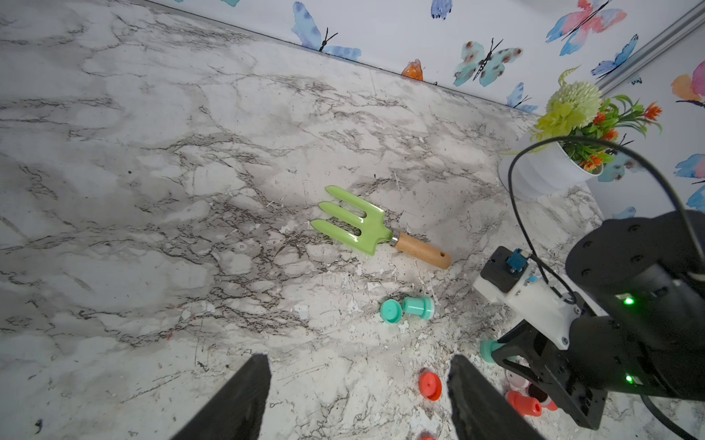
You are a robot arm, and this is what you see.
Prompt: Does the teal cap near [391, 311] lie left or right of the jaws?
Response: right

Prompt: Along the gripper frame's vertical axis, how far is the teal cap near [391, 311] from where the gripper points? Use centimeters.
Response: down by 13.6 centimeters

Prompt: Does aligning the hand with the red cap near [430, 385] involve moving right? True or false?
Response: true

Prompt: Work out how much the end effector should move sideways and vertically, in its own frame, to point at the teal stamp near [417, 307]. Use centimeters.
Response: right by 7.5 centimeters, then down by 13.1 centimeters

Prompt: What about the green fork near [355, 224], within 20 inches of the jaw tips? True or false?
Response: true

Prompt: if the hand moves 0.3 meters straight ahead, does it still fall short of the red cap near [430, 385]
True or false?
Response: false

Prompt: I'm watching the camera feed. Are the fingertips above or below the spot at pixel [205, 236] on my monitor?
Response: below

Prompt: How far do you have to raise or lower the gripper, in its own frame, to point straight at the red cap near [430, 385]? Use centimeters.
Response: down by 19.7 centimeters

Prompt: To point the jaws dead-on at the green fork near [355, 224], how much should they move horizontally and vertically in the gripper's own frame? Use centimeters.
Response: left by 0.1 centimeters, then down by 5.9 centimeters

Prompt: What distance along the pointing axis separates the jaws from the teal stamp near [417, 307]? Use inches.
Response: 6.4 inches

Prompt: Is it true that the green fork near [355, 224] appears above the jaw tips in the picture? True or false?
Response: true

